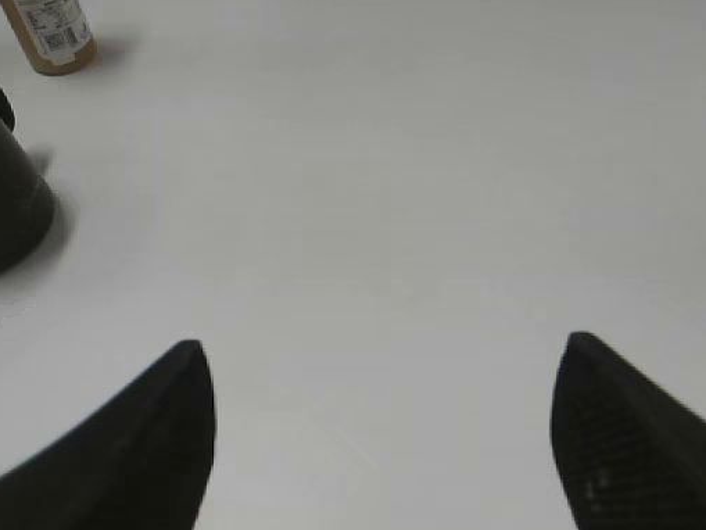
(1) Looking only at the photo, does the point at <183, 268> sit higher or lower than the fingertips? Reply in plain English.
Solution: In the photo, the point at <183, 268> appears higher than the fingertips.
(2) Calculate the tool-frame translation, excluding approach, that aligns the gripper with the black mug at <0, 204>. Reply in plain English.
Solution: In gripper coordinates, pointing the fingers straight at the black mug at <0, 204> calls for a shift of 21 cm to the left and 6 cm down.
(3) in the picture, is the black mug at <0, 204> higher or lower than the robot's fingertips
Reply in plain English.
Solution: In the picture, the black mug at <0, 204> appears higher than the robot's fingertips.
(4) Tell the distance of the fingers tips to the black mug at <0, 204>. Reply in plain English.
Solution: Measured from the fingertips, the black mug at <0, 204> is 34 cm away.
